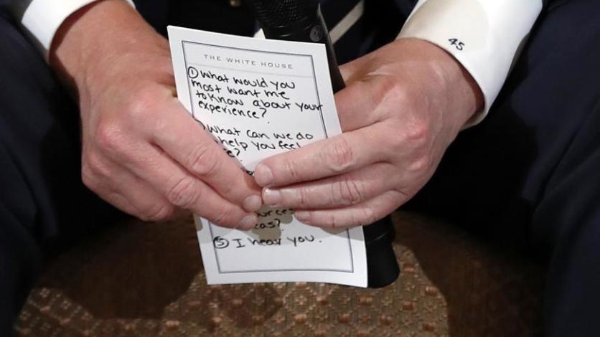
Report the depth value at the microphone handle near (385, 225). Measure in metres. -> Roughly 0.934 metres.
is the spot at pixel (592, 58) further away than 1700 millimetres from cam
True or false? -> False.
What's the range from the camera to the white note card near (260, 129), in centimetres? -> Roughly 83.9 centimetres.
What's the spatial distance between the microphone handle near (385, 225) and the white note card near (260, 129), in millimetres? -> Roughly 148 millimetres.
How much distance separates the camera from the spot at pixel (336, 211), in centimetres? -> Roughly 88.0 centimetres.
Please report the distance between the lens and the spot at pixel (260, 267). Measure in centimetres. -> Roughly 91.7 centimetres.
